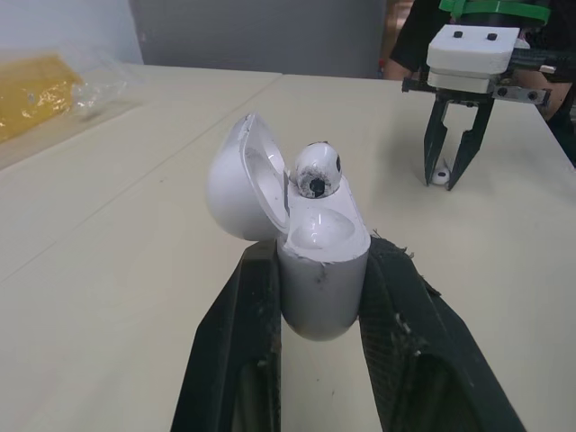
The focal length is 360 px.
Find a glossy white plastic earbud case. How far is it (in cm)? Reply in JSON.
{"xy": [322, 240], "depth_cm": 7.5}
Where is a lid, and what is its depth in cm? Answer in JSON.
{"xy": [247, 191], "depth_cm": 7.6}
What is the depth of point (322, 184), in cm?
8.7
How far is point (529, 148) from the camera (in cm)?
36.3
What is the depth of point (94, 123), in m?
0.464
